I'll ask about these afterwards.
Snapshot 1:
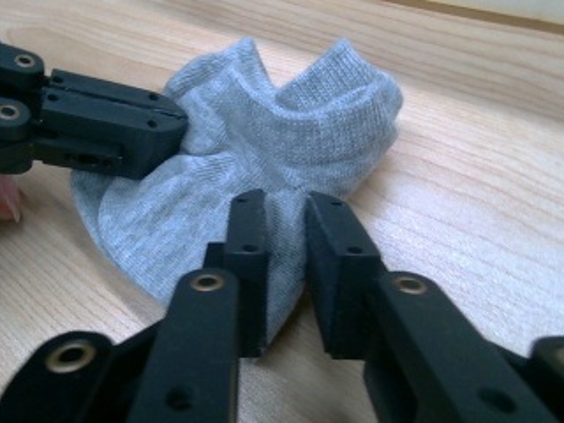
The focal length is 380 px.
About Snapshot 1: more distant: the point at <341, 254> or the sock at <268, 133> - The sock at <268, 133>
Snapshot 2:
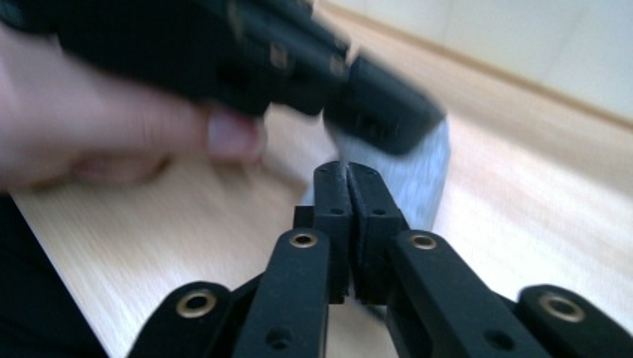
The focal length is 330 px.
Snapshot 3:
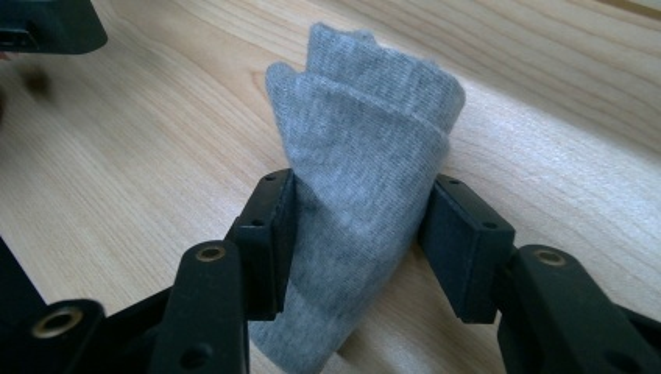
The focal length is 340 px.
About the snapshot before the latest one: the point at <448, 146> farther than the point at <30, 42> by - 39 mm
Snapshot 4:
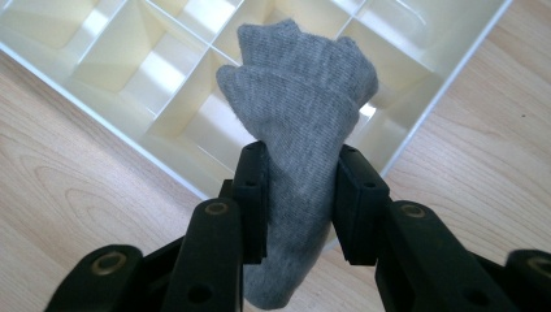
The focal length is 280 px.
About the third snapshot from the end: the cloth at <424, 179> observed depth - 102 mm
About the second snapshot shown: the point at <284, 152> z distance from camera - 163 mm
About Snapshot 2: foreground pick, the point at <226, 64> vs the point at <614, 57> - The point at <226, 64>
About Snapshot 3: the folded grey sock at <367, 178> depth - 83 mm
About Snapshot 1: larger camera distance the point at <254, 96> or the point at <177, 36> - The point at <177, 36>
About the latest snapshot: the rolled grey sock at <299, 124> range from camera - 85 mm
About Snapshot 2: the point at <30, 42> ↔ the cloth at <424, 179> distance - 111 mm
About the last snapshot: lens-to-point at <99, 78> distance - 191 mm
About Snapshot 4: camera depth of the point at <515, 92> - 213 mm
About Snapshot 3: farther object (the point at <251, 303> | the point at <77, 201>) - The point at <77, 201>
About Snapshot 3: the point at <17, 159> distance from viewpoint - 180 mm
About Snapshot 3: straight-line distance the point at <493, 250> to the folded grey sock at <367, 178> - 32 mm
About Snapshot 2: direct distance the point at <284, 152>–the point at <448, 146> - 78 mm
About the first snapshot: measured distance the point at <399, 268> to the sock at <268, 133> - 53 mm
